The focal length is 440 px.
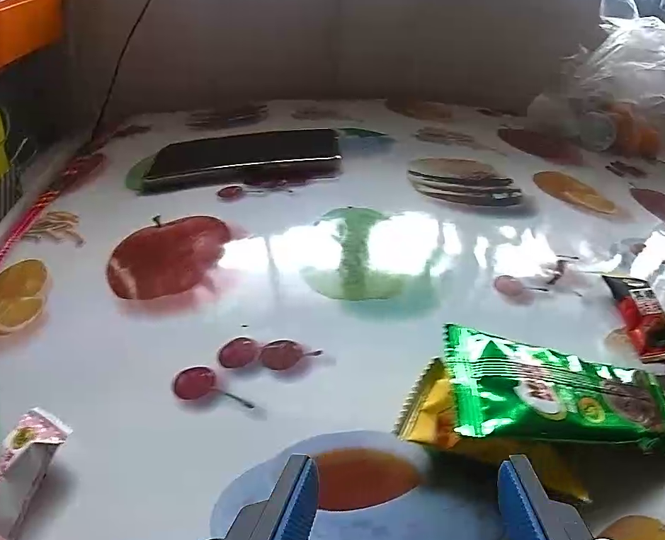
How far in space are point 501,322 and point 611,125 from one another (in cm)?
38.4

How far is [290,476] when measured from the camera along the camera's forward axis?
0.337ft

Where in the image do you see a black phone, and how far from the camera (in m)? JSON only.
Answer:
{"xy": [245, 158], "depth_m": 0.347}

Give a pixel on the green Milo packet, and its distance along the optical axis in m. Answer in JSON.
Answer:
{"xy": [556, 391], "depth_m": 0.147}

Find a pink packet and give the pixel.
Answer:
(15, 483)

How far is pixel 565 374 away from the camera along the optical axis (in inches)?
6.11

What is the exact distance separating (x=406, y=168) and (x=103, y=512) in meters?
0.32

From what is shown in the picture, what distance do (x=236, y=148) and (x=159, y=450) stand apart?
272mm

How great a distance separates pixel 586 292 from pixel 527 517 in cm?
20.0

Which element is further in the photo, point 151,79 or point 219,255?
point 151,79

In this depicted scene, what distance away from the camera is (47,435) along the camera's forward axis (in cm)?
14.6

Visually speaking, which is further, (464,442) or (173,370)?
(173,370)

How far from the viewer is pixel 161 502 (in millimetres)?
140

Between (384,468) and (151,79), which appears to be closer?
(384,468)

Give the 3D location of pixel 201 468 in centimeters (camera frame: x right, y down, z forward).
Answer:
(-5.4, 7.4, 15.2)

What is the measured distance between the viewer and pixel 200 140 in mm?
387

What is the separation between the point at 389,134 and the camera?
1.358ft

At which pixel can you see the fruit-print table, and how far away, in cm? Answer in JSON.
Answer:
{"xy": [266, 278], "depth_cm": 24.0}

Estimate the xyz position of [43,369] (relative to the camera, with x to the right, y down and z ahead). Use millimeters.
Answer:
(-156, 43, 191)

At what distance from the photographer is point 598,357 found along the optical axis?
193 mm

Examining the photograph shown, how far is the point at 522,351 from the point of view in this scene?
0.536 ft
